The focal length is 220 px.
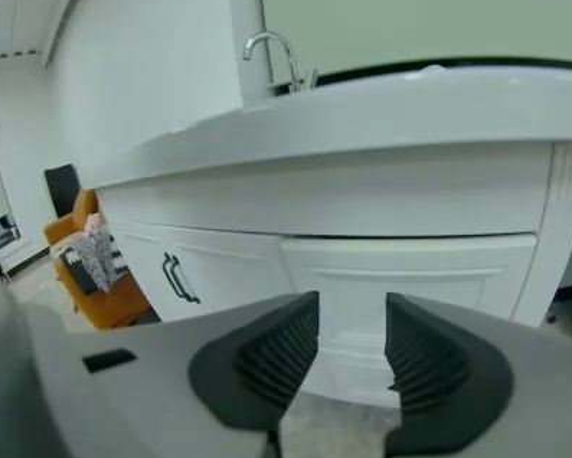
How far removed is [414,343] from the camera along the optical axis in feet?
0.263

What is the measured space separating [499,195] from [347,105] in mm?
156

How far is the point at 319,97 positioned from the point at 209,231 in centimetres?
26.7

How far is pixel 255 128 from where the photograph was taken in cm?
17.3

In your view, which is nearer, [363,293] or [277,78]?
[363,293]

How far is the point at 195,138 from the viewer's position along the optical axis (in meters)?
0.214

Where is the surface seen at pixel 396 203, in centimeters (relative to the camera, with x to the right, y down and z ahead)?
(10.2, -2.1, 18.3)

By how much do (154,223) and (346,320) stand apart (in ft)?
1.295

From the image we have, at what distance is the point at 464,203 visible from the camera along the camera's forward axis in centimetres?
15.0

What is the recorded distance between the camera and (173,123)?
3.126 ft

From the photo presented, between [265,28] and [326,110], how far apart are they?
0.937 metres

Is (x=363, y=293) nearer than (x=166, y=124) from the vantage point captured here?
Yes

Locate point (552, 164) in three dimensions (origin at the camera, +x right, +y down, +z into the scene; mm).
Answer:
(219, -44, 89)

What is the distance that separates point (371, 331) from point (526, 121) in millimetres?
311

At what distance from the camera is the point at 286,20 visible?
644 mm

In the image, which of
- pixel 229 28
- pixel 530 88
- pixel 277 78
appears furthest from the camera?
pixel 277 78

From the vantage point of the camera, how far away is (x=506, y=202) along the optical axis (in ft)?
0.420

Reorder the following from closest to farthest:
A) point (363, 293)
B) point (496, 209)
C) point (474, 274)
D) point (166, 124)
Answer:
1. point (496, 209)
2. point (474, 274)
3. point (363, 293)
4. point (166, 124)

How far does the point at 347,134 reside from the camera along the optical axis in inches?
5.47

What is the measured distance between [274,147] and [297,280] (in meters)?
0.187

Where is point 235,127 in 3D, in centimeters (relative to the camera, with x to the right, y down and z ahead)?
(-4.8, -8.7, 18.3)

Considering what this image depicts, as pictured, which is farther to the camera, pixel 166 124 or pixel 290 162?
pixel 166 124

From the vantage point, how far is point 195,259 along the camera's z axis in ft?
1.353
